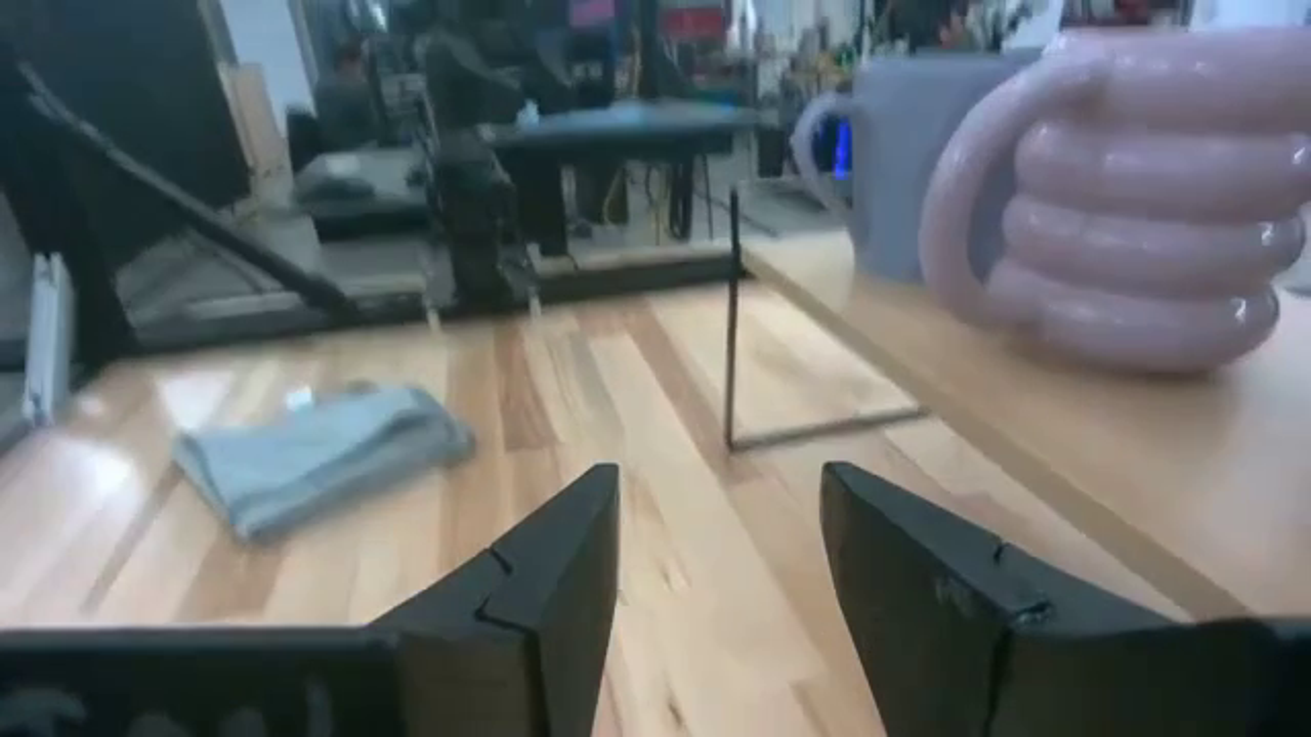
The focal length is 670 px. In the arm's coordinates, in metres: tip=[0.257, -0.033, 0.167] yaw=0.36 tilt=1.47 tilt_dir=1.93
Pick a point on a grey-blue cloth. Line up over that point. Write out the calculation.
Grey-blue cloth: pixel (275, 471)
Where the gripper would land: below the image
Error right in the image ≈ -0.260 m
Error up in the image ≈ 0.270 m
Image right, in the arm's axes = (cos(yaw), sin(yaw)) = (cos(0.36), sin(0.36)) = (0.936, 0.352)
Image up, in the arm's axes = (-sin(yaw), cos(yaw)) = (-0.352, 0.936)
Move = error right × image right + error up × image up = -0.260 × (0.936, 0.352) + 0.270 × (-0.352, 0.936) = (-0.338, 0.161) m
Goal = tip + move = (0.257, -0.033) + (-0.338, 0.161) = (-0.081, 0.128) m
Length of the move = √((-0.338)² + 0.161²) = 0.374 m
Lined up before moving (within 0.02 m)? 0.374 ≥ 0.02, so no
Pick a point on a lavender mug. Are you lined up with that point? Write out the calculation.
Lavender mug: pixel (1154, 115)
Where the gripper would land: below the image
Error right in the image ≈ 0.134 m
Error up in the image ≈ 0.117 m
Image right, in the arm's axes = (cos(yaw), sin(yaw)) = (cos(0.36), sin(0.36)) = (0.936, 0.352)
Image up, in the arm's axes = (-sin(yaw), cos(yaw)) = (-0.352, 0.936)
Move = error right × image right + error up × image up = 0.134 × (0.936, 0.352) + 0.117 × (-0.352, 0.936) = (0.084, 0.157) m
Goal = tip + move = (0.257, -0.033) + (0.084, 0.157) = (0.341, 0.124) m
Length of the move = √(0.084² + 0.157²) = 0.178 m
Lined up (within 0.02 m)? 0.178 ≥ 0.02, so no
